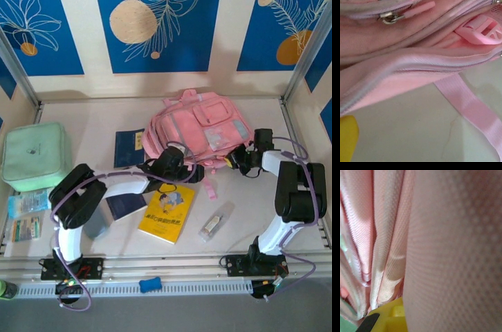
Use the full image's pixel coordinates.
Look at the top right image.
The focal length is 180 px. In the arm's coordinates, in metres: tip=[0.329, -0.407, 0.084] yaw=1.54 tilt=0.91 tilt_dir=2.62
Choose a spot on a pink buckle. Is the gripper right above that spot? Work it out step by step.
Pink buckle: pixel (482, 33)
Going straight down, the gripper lands at: (407, 121)
Gap right in the picture ~ 0.041 m
Gap up in the picture ~ 0.067 m
Picture right, in the arm's axes = (cos(yaw), sin(yaw)) = (cos(1.54), sin(1.54)) = (0.031, 1.000)
Picture up, in the arm's axes = (-sin(yaw), cos(yaw)) = (-1.000, 0.031)
Move = gap right * picture right + gap up * picture up = 0.041 * (0.031, 1.000) + 0.067 * (-1.000, 0.031) = (-0.066, 0.043) m
Goal = tip + move = (0.329, -0.407) + (-0.066, 0.043) = (0.263, -0.364) m
Length of the move = sqrt((-0.066)**2 + 0.043**2) = 0.079 m
Lined up (within 0.02 m)? 0.079 >= 0.02, so no
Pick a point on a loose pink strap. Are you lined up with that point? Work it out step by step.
Loose pink strap: pixel (477, 115)
Going straight down, the gripper lands at: (407, 121)
Gap right in the picture ~ 0.072 m
Gap up in the picture ~ 0.005 m
Picture right, in the arm's axes = (cos(yaw), sin(yaw)) = (cos(1.54), sin(1.54)) = (0.031, 1.000)
Picture up, in the arm's axes = (-sin(yaw), cos(yaw)) = (-1.000, 0.031)
Move = gap right * picture right + gap up * picture up = 0.072 * (0.031, 1.000) + 0.005 * (-1.000, 0.031) = (-0.003, 0.072) m
Goal = tip + move = (0.329, -0.407) + (-0.003, 0.072) = (0.326, -0.335) m
Length of the move = sqrt((-0.003)**2 + 0.072**2) = 0.072 m
Lined up (within 0.02 m)? 0.072 >= 0.02, so no
